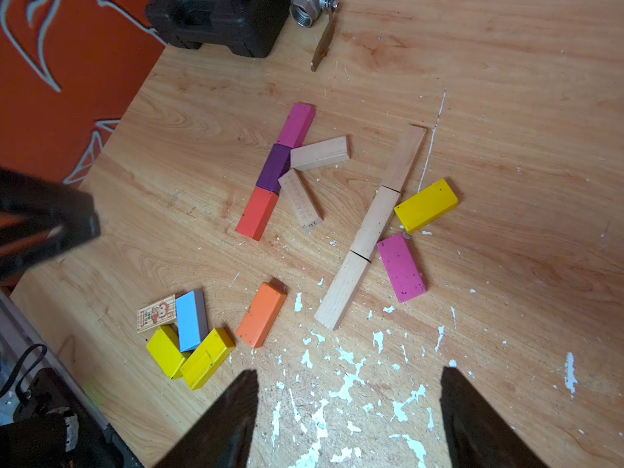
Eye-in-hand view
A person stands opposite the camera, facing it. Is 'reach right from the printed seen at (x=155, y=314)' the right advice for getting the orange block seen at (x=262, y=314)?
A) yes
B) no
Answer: B) no
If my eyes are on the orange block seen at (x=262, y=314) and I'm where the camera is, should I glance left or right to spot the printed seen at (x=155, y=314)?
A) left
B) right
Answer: A) left
